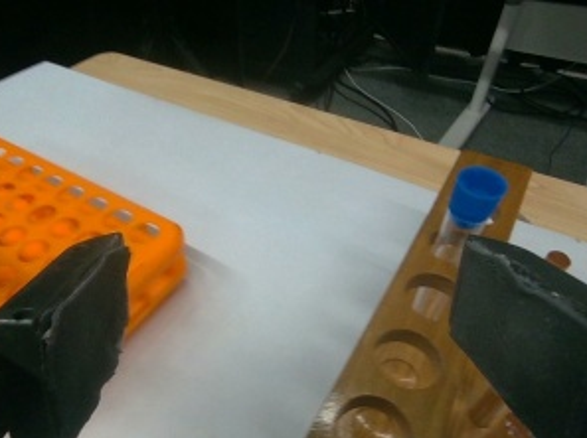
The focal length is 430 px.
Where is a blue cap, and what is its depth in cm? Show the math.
Location: (481, 186)
Edge pixels: (460, 226), (489, 168)
Span in the image = √((489 − 460)² + (226 − 168)²) = 65 px
Real span ≈ 2.3 cm
Depth = focal length × real span / span in the image = 430 × 2.3 / 65 = 15.2 cm
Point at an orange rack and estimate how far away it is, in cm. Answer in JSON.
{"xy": [12, 208], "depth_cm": 27.6}
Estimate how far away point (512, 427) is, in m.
0.14
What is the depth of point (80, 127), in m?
0.43
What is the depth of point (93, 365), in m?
0.08
